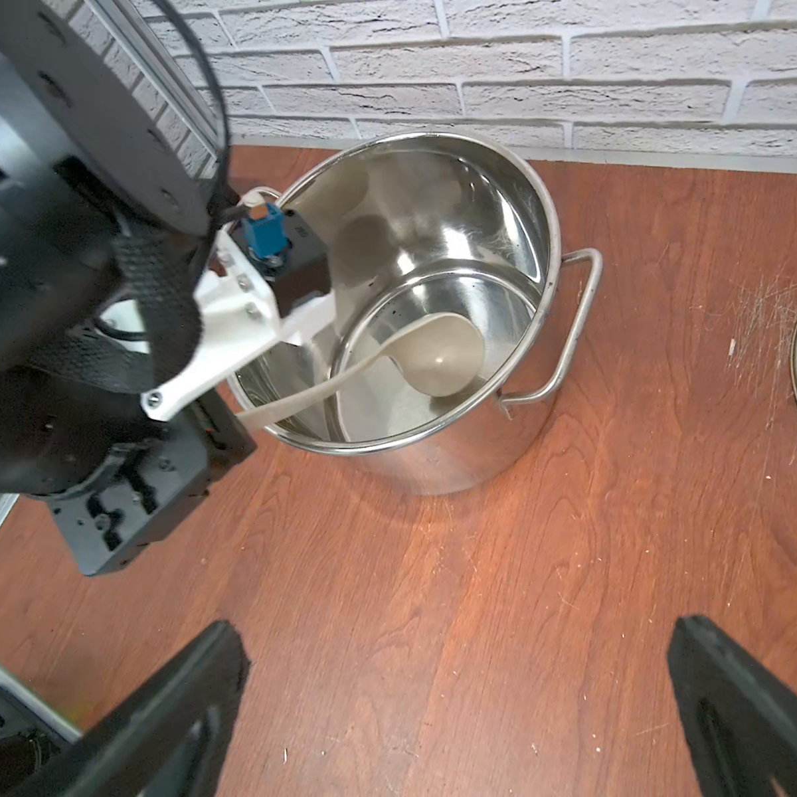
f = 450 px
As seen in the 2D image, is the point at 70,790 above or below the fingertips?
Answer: Below
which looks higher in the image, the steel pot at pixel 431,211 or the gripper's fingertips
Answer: The steel pot at pixel 431,211
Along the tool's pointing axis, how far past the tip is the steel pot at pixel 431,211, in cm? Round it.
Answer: Roughly 40 cm
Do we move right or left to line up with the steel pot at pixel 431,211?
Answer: Left
